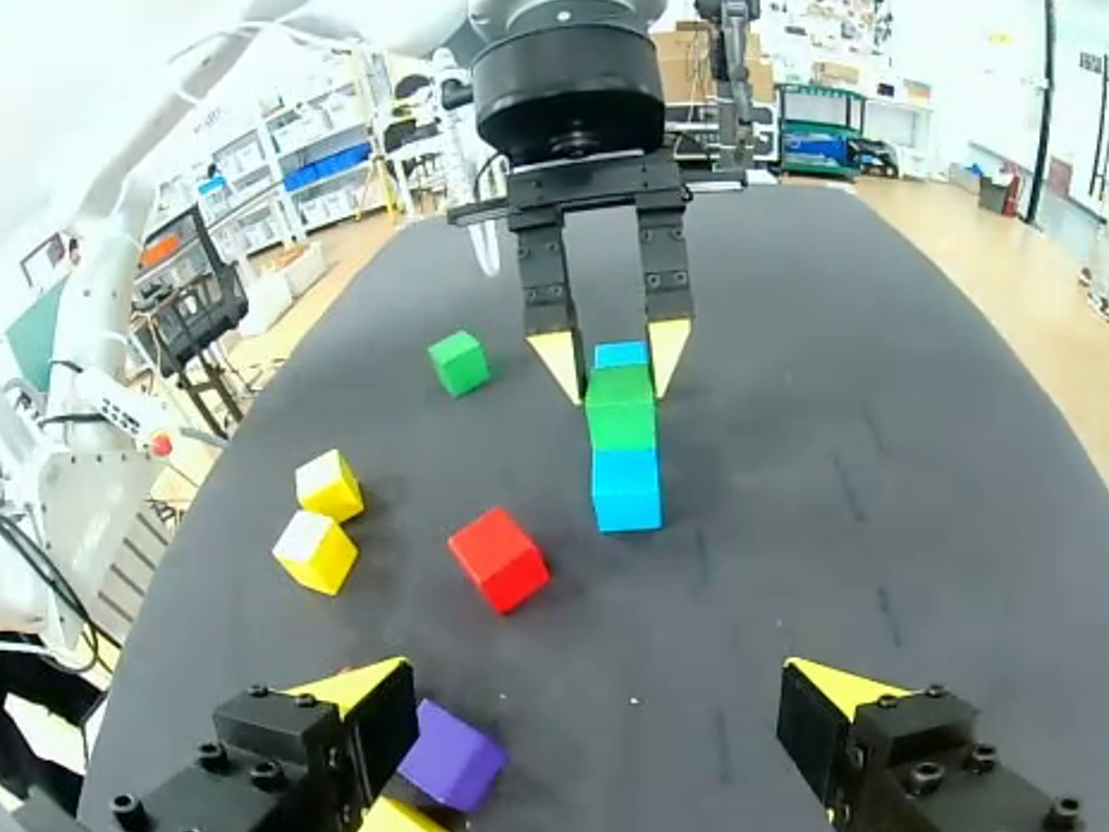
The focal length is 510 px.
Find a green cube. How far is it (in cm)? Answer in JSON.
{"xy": [617, 400], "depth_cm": 22.1}
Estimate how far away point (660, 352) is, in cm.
21.2
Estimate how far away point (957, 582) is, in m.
0.201
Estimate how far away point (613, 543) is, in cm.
24.3
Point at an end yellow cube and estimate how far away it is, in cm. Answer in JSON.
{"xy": [326, 481], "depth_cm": 25.1}
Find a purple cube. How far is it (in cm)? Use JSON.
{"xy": [452, 763], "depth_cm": 15.0}
